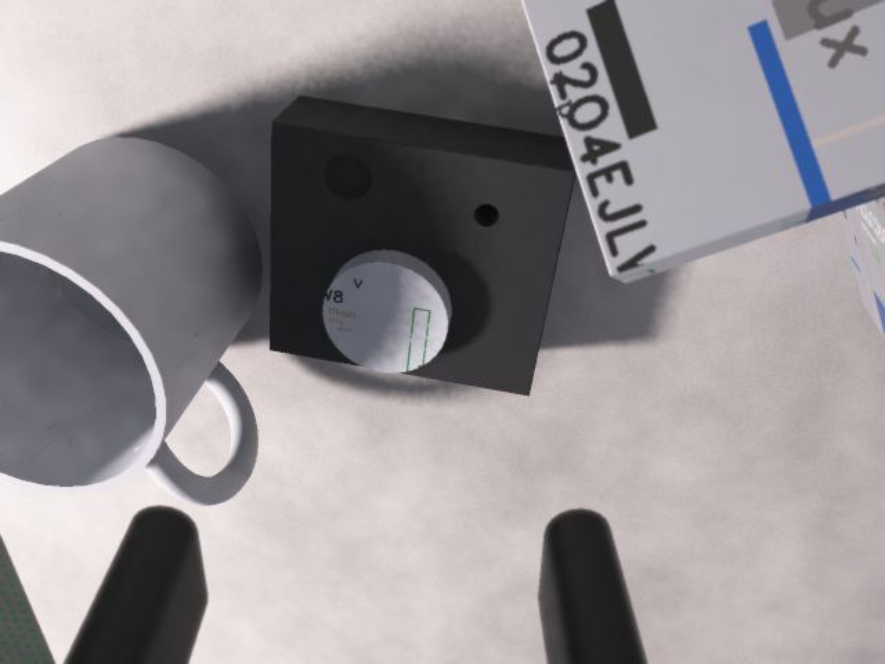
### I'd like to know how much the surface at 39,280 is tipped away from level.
90 degrees

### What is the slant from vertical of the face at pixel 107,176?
0 degrees

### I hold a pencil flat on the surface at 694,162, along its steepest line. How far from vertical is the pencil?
57 degrees

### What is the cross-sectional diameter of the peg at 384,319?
41 millimeters

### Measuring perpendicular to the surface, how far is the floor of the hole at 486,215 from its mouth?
15 millimeters

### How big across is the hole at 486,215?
8 millimeters

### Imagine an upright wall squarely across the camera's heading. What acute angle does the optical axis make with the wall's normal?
58 degrees

